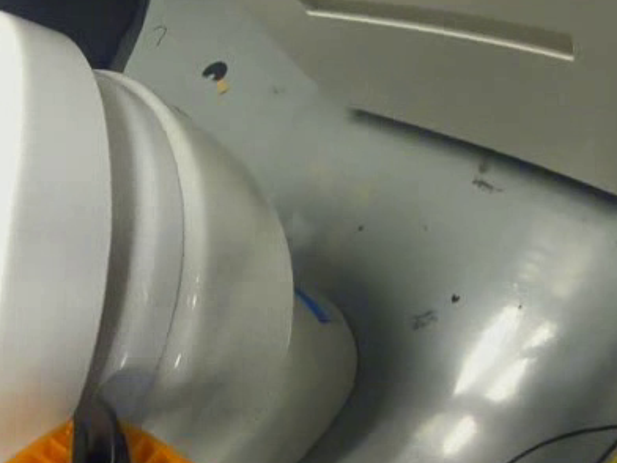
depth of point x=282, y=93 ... 26.4 inches
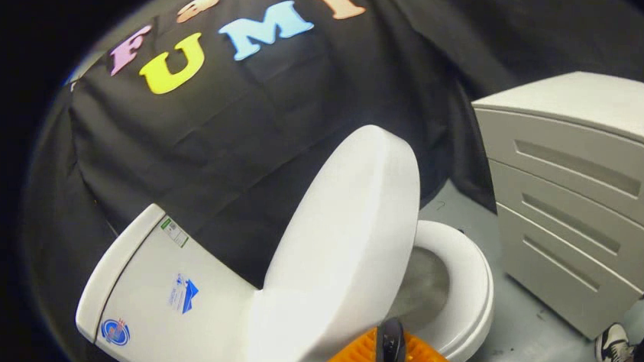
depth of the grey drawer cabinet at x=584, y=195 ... 7.5 inches
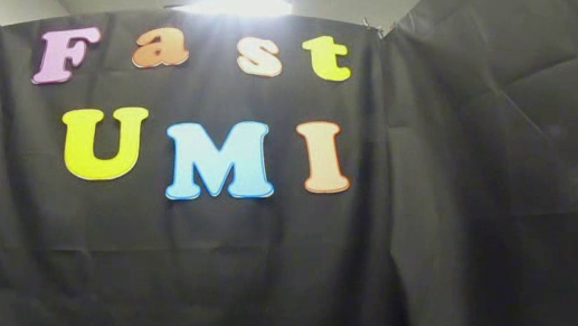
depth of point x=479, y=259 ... 32.1 inches
